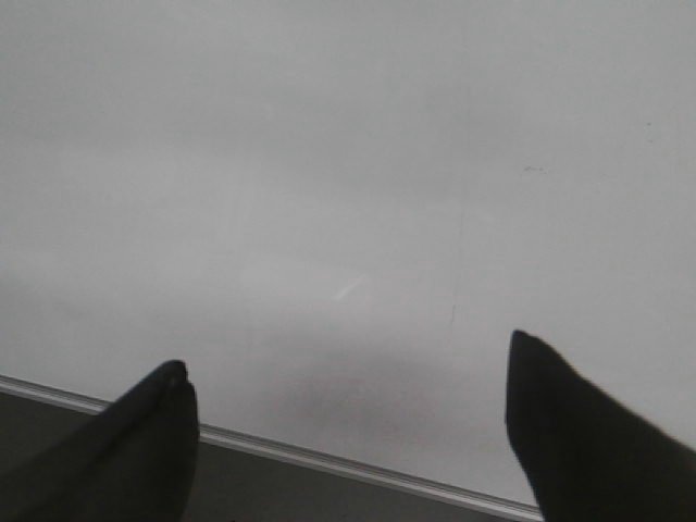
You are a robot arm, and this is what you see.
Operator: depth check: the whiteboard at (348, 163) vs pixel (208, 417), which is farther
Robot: Pixel (208, 417).
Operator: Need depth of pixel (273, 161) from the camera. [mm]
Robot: 293 mm.
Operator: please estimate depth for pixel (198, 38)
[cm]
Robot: 27.0 cm.
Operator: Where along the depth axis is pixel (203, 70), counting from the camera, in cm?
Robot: 27.7 cm.
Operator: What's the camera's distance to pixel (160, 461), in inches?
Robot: 3.7 in.
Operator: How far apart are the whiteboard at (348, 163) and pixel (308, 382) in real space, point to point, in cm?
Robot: 16.2 cm.
